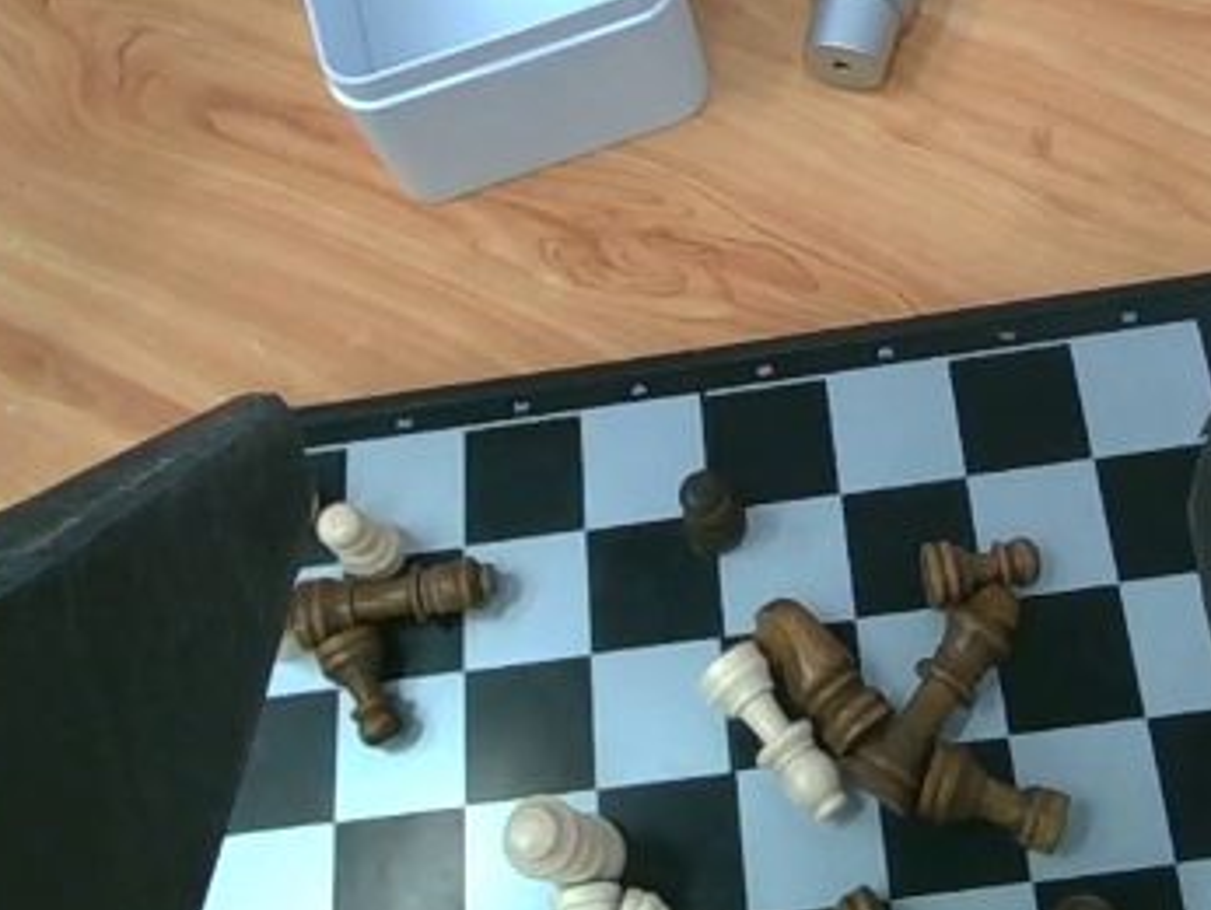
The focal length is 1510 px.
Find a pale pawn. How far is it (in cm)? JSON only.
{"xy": [740, 694], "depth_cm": 34.2}
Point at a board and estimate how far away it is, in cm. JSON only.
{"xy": [999, 421], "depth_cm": 37.8}
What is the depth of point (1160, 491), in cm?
36.5
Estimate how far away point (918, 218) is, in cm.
42.6
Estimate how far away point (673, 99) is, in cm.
43.7
